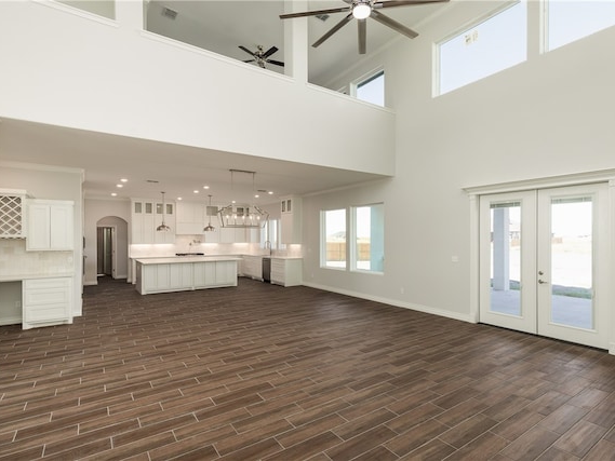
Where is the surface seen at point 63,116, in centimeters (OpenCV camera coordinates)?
(-290, -137, 413)

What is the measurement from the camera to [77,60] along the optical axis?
4177 mm

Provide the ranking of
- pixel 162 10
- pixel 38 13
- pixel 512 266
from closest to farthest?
pixel 38 13 → pixel 512 266 → pixel 162 10

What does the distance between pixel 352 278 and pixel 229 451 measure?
21.0ft

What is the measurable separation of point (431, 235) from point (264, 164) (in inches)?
138

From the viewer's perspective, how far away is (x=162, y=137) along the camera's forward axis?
4.72m

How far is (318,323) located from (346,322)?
0.49m

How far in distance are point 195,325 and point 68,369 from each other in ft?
6.77

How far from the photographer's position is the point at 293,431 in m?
2.58

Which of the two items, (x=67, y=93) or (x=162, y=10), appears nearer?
(x=67, y=93)

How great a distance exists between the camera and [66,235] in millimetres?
6065

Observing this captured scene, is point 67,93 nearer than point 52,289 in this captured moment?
Yes

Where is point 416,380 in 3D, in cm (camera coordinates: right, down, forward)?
(115, 157, 345)

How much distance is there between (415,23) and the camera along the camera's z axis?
261 inches

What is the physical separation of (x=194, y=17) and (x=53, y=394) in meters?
6.78

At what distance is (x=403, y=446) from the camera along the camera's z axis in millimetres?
2373

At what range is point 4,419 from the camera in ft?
9.36

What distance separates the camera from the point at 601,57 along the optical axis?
13.9 feet

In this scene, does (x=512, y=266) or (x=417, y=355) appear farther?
(x=512, y=266)

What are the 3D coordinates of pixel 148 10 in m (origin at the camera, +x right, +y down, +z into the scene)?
(-3.05, -4.26, 6.61)

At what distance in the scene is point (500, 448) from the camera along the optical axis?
2.33m

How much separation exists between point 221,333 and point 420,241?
413cm

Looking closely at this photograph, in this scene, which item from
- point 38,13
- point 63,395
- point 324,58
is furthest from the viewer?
point 324,58
